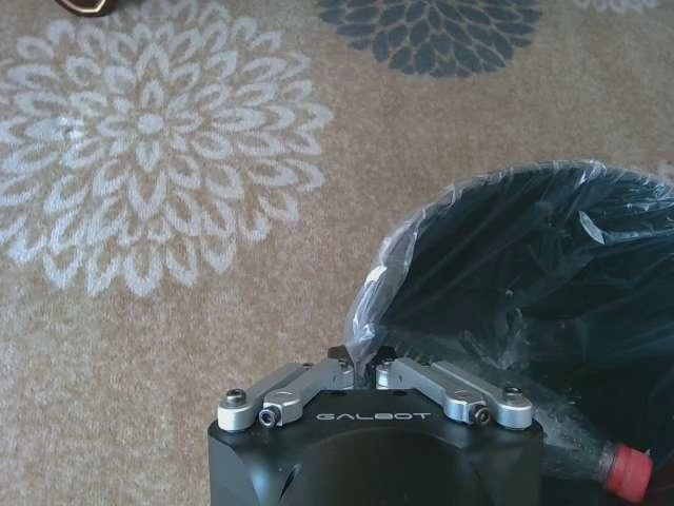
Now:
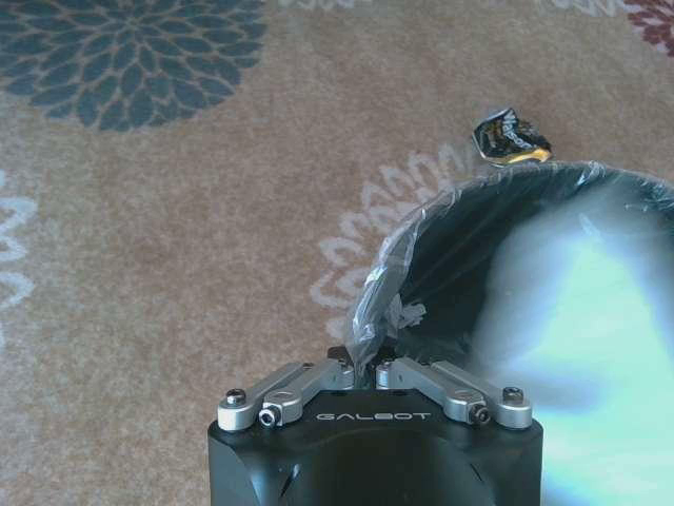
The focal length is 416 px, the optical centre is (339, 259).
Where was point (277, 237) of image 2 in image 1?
hidden
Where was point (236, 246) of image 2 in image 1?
hidden
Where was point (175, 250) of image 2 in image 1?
[441, 185]
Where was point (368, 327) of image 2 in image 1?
moved
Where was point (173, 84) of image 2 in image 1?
[454, 45]
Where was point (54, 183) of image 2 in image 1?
[348, 102]
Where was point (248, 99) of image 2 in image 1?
[517, 74]
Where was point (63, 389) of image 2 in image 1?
[339, 271]
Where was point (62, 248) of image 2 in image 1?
[350, 156]
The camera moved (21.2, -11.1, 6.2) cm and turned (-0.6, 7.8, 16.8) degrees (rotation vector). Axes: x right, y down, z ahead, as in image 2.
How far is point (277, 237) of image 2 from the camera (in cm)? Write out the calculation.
In image 1: hidden, so can't triangulate
Estimated depth ≈ 49.3 cm
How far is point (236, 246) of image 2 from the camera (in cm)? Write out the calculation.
In image 1: hidden, so can't triangulate
Estimated depth ≈ 48.3 cm
